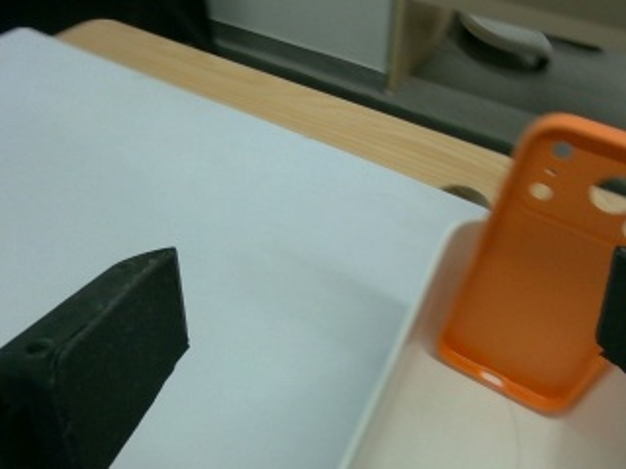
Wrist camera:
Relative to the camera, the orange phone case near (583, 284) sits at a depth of 0.18 m.
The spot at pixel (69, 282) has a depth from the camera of 0.30 m.
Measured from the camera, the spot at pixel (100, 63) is 0.48 m away.
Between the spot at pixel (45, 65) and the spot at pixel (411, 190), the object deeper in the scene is the spot at pixel (45, 65).
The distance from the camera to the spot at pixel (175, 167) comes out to 0.37 m.
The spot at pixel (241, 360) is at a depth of 0.26 m.
